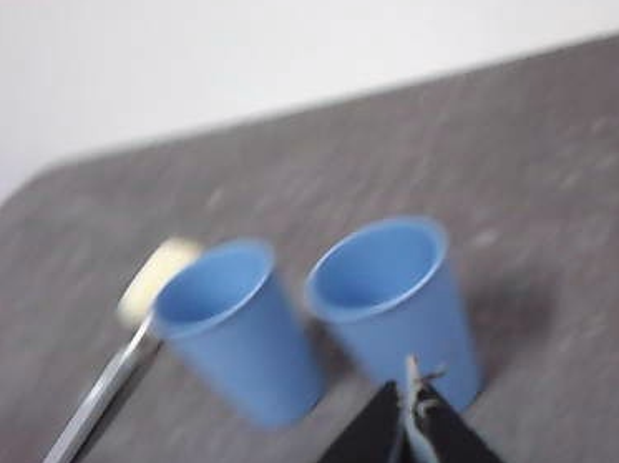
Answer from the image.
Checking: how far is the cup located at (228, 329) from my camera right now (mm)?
432 millimetres or so.
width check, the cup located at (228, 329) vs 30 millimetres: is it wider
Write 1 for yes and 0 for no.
1
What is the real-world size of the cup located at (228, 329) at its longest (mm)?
close to 121 millimetres
